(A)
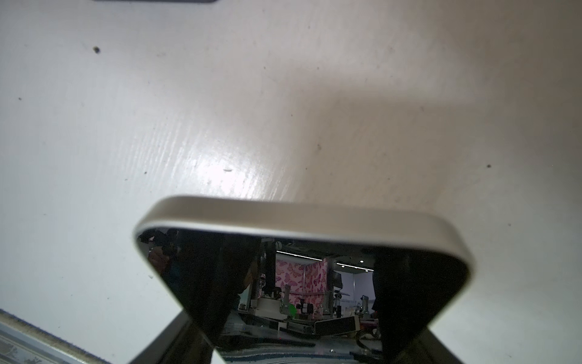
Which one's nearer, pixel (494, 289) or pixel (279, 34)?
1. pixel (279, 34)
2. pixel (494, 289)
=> 1
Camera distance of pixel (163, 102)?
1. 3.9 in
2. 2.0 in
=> 1
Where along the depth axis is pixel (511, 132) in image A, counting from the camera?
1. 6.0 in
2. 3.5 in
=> 2
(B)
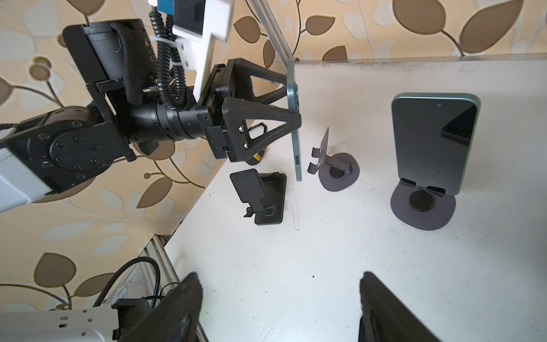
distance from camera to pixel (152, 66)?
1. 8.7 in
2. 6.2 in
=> 1
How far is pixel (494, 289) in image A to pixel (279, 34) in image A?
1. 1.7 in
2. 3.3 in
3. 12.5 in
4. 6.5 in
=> 4
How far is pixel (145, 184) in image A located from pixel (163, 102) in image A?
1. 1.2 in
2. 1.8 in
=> 2
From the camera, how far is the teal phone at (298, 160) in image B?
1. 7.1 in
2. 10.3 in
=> 2
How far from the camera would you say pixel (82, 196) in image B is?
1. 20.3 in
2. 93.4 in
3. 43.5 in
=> 1
